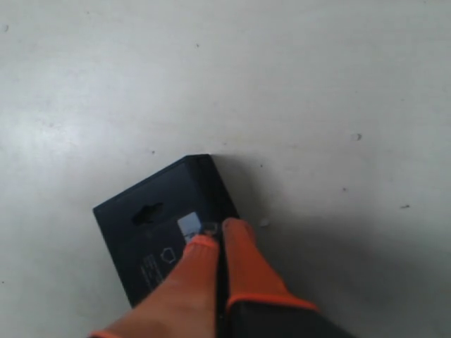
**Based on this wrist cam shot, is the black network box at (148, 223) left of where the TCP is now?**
yes

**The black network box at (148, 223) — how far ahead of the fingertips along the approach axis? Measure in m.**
0.018

